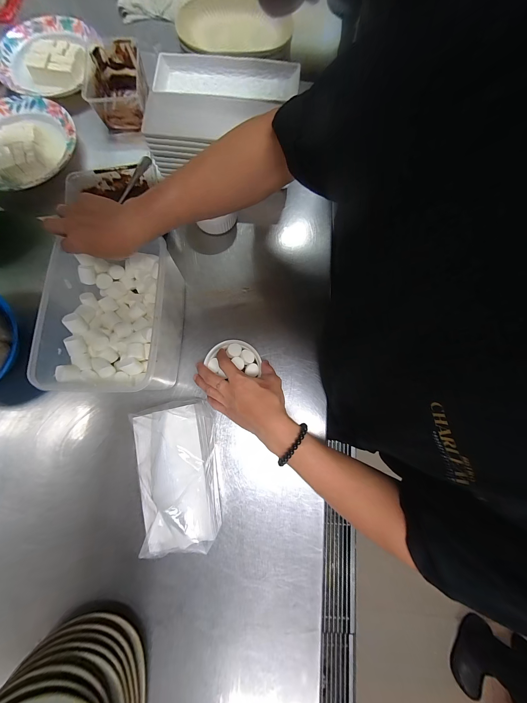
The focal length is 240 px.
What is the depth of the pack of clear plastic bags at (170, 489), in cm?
37.0
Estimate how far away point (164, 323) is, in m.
0.35
